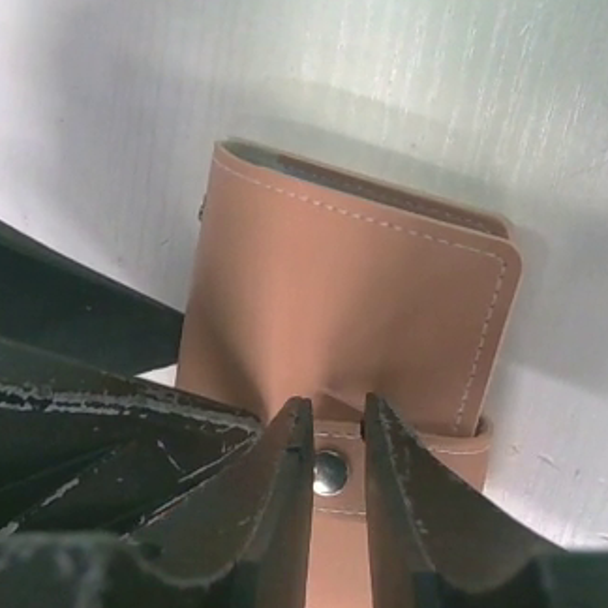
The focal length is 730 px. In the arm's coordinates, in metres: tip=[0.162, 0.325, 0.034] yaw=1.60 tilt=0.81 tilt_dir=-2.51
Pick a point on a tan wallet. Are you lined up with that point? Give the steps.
Tan wallet: at (346, 288)
Spot straight below the gripper: (344, 410)
Error right in the image ≈ 0.002 m
Error up in the image ≈ 0.026 m
Image right, in the arm's axes = (cos(yaw), sin(yaw)) = (cos(1.60), sin(1.60)) = (-0.029, 1.000)
Image up, in the arm's axes = (-sin(yaw), cos(yaw)) = (-1.000, -0.029)
Move = error right * image right + error up * image up = 0.002 * (-0.029, 1.000) + 0.026 * (-1.000, -0.029) = (-0.026, 0.001) m
New position = tip + move = (0.162, 0.325) + (-0.026, 0.001) = (0.136, 0.326) m
Distance to move = sqrt((-0.026)^2 + 0.001^2) = 0.026 m
Lined up (within 0.02 m)? 0.026 >= 0.02, so no
